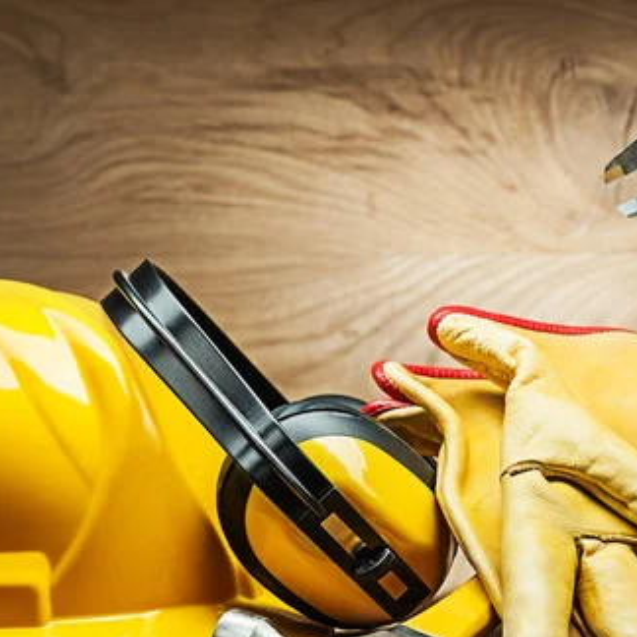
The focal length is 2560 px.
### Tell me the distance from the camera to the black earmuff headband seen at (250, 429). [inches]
39 in

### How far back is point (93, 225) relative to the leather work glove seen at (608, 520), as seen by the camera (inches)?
13 in

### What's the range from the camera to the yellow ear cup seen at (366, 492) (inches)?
41 in

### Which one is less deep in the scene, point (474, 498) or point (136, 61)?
point (474, 498)

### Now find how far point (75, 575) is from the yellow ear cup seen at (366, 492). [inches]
5 in

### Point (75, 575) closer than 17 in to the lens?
no

